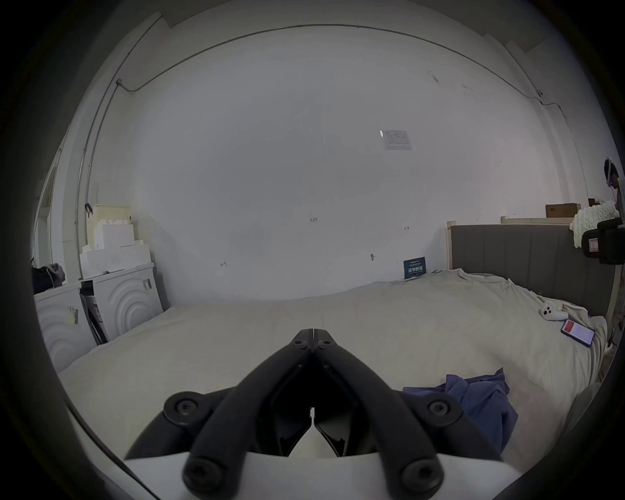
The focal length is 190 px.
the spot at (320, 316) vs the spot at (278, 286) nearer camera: the spot at (320, 316)
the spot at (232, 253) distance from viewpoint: 115.6 centimeters
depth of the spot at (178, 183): 110.8 centimeters
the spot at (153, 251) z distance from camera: 116.0 centimeters
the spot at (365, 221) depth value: 113.8 centimeters
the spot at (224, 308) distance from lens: 100.6 centimeters
